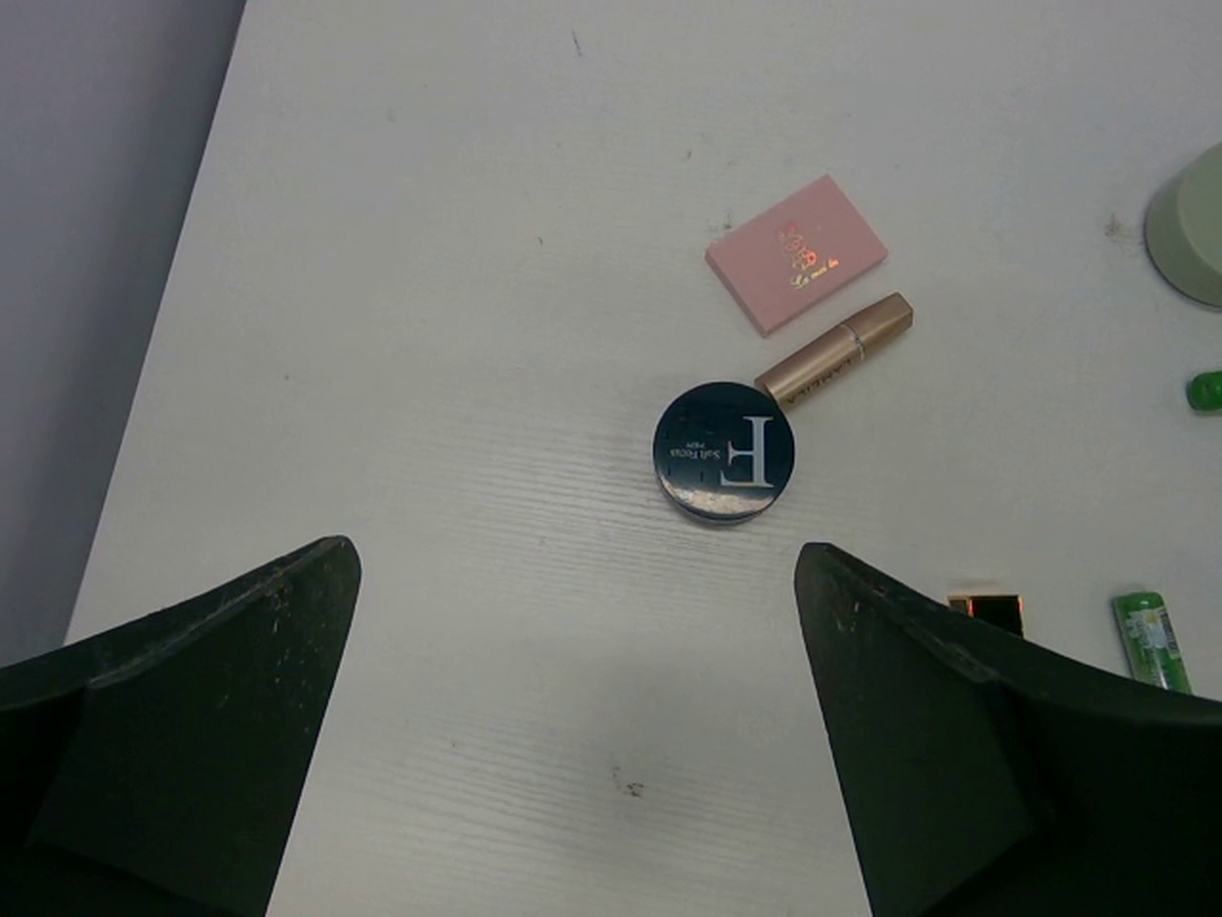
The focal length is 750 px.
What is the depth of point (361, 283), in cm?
38.4
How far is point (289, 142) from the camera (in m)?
0.402
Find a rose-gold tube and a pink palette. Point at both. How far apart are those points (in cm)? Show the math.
Rose-gold tube: at (881, 323), depth ≈ 34.5 cm
Pink palette: at (791, 256), depth ≈ 36.4 cm
Gap across the image ≈ 5.2 cm
Depth gap = 36.4 - 34.5 = 1.9 cm
Distance = sqrt(gap across the image^2 + depth gap^2) = sqrt(5.2^2 + 1.9^2) = 5.5 cm
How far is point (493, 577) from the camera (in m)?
0.353
